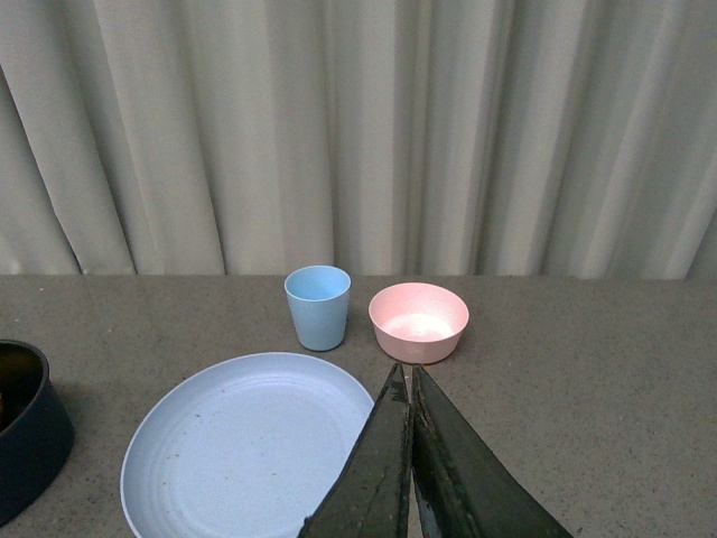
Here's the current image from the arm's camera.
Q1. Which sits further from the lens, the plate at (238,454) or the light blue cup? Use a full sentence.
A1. Of the light blue cup and the plate at (238,454), the one sitting further away is the light blue cup.

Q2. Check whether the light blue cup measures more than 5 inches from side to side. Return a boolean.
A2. false

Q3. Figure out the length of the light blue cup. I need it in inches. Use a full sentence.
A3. Based on the photo, the length of the light blue cup is estimated at 4.0 inches.

